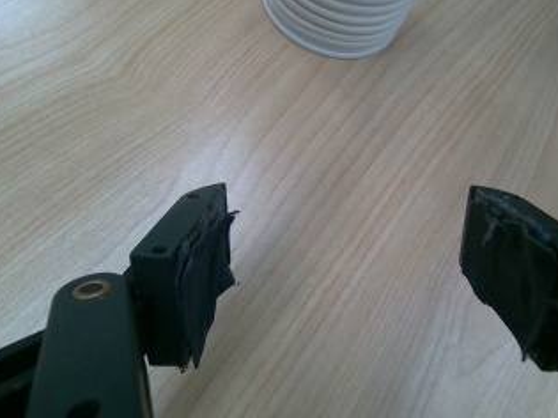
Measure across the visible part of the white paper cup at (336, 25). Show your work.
True span ~ 5.7 cm
Endpoints: (277, 25), (401, 25)
Span in the image = 401 - 277 = 124 px
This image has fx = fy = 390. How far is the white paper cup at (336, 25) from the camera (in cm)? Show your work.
Depth = focal length * true span / span in the image = 390 * 5.7 / 124 = 17.9 cm
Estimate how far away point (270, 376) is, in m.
0.13
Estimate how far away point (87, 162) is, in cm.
14.0
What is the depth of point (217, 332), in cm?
12.9
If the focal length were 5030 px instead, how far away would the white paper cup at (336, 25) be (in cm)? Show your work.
Depth = focal length * true span / span in the image = 5030 * 5.7 / 124 = 231.2 cm
